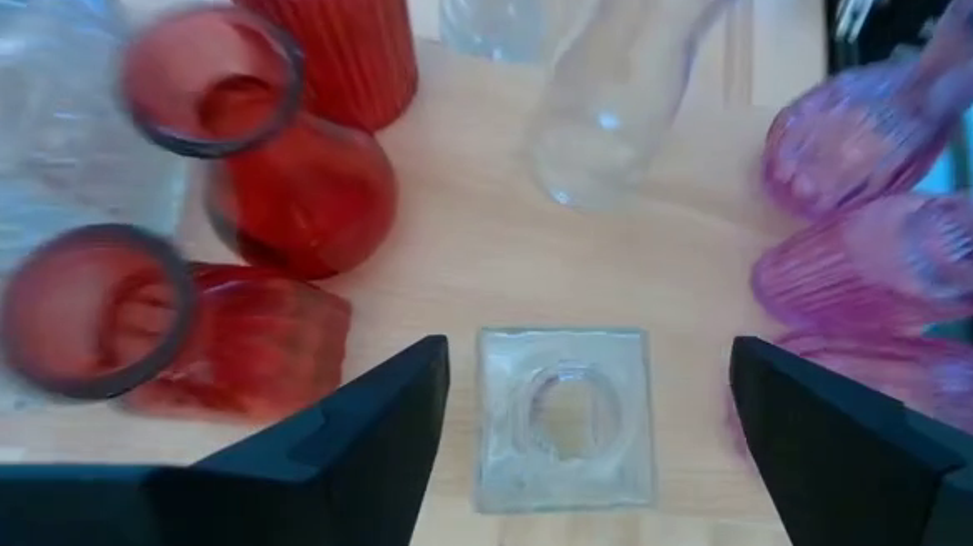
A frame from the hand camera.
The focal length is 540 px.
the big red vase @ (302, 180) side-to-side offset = left 3 in
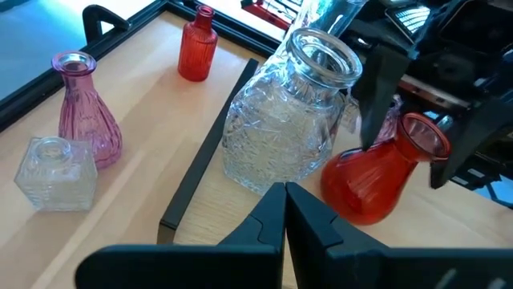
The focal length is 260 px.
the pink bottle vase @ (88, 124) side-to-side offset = left 8 in
